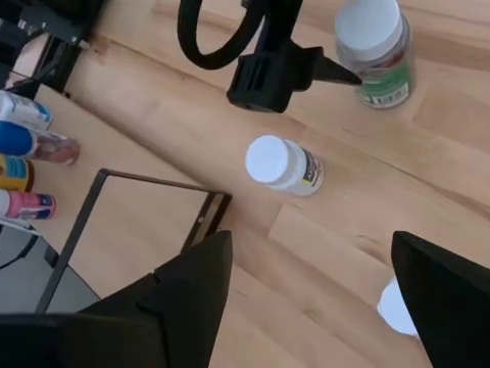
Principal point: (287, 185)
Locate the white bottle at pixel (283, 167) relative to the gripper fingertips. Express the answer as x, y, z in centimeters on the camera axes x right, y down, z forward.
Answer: (-1.1, -3.6, 18.1)
